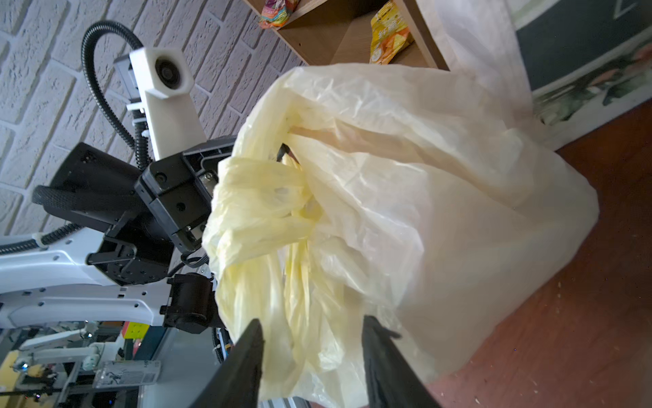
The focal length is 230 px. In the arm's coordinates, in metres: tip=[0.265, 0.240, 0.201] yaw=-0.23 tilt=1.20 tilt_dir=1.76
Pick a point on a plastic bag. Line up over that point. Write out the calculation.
Plastic bag: pixel (422, 216)
Spot straight below the gripper: (464, 338)
Error right in the image ≈ 0.049 m (as if seen from straight overhead; perspective puts the point's pixel left of the landing spot)
Error up in the image ≈ 0.038 m
Image right, in the arm's axes = (cos(yaw), sin(yaw)) = (cos(-0.23), sin(-0.23)) = (0.974, -0.228)
Image up, in the arm's axes = (-sin(yaw), cos(yaw)) = (0.228, 0.974)
Move = error right · image right + error up · image up = 0.049 · (0.974, -0.228) + 0.038 · (0.228, 0.974) = (0.056, 0.026) m
New position = tip + move = (0.265, 0.240) + (0.056, 0.026) = (0.321, 0.266) m
Distance to move = √(0.056² + 0.026²) = 0.062 m
Lined up already (within 0.02 m)? 0.062 ≥ 0.02, so no
